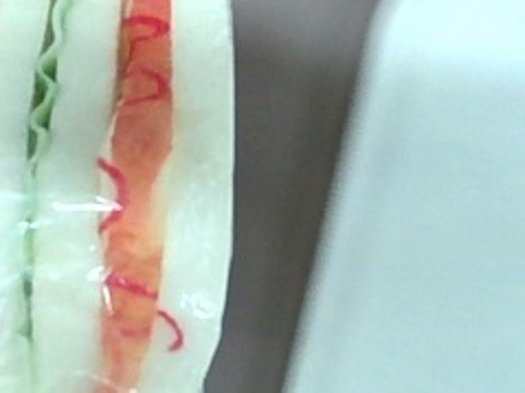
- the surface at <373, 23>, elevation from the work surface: 0.0 centimetres
